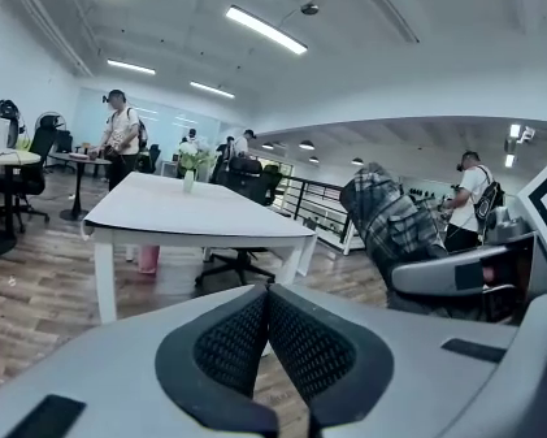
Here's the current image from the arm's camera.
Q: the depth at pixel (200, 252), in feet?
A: 7.1ft
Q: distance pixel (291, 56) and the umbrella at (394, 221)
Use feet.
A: 18.3ft
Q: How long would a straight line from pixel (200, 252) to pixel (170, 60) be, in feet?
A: 21.1ft
